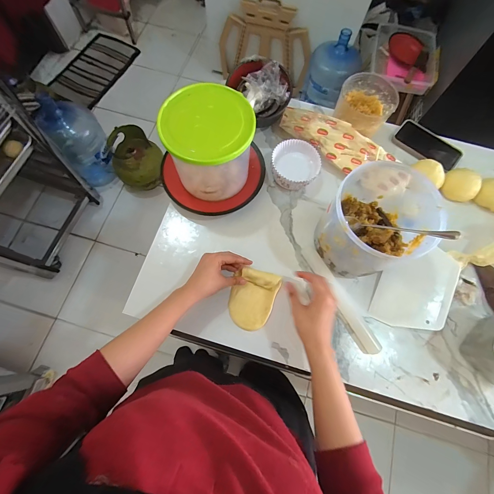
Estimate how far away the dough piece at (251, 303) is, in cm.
49.6
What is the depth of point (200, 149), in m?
0.43
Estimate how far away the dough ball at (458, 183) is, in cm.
57.9
